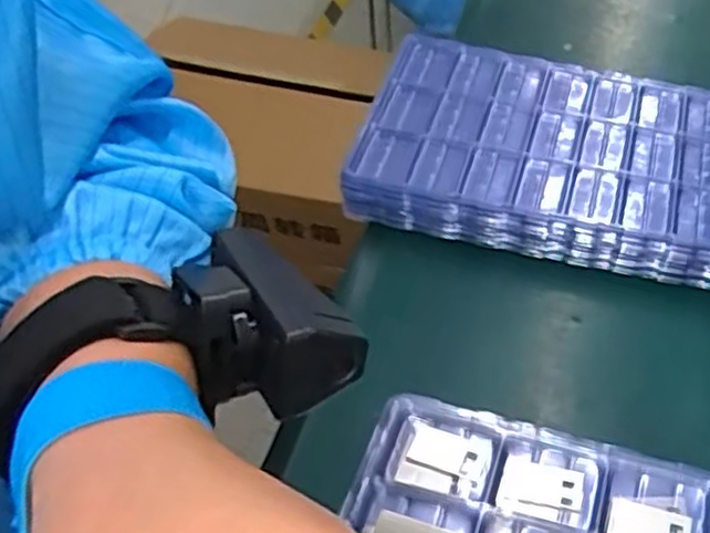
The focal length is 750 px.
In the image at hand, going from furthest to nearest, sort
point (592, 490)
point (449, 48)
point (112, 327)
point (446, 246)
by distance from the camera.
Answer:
point (449, 48) > point (446, 246) > point (592, 490) > point (112, 327)

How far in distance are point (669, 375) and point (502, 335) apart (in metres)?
0.143

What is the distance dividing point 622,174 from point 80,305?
0.527m

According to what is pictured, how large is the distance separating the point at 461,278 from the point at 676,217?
0.653ft

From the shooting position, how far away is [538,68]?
0.745 m

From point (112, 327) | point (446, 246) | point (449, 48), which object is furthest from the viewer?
point (449, 48)

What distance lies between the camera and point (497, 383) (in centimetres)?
60.3

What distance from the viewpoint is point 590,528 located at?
0.409 metres

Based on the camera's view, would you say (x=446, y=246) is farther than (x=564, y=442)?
Yes

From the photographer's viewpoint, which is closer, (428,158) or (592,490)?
(592,490)

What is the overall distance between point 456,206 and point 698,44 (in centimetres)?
45.0

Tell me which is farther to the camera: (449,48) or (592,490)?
(449,48)

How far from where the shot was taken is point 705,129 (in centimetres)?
67.6

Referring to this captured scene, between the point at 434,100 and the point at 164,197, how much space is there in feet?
1.603

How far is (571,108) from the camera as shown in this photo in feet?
2.359

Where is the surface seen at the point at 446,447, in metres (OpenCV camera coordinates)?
(0.056, 0.108, 0.451)

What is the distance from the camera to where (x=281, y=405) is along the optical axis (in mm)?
256

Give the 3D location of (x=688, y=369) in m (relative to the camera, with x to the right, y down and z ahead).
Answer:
(0.270, 0.086, 0.570)

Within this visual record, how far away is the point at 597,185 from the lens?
65.2 centimetres

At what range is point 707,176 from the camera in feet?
2.086

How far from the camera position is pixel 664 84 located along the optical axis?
0.712 metres

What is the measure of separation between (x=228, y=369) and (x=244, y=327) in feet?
0.049

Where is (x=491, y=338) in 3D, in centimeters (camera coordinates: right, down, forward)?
(11.6, 6.1, 62.8)
